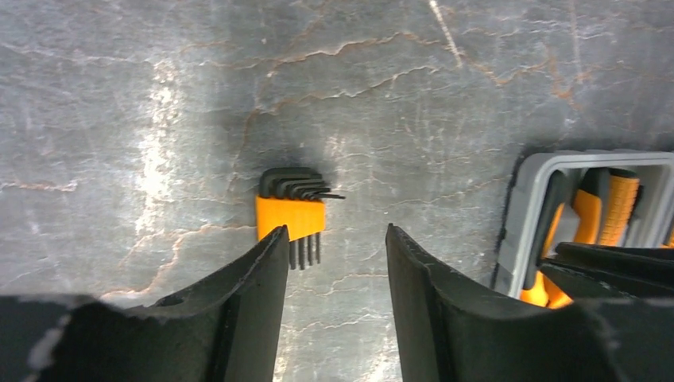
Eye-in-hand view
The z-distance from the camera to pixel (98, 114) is 14.6 cm.
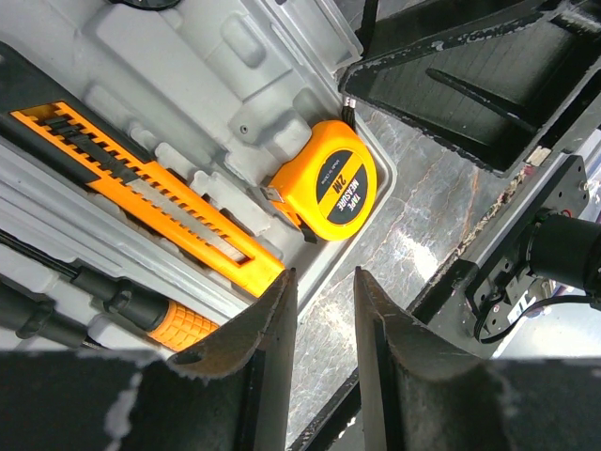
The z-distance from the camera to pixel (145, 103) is 18.3 cm.
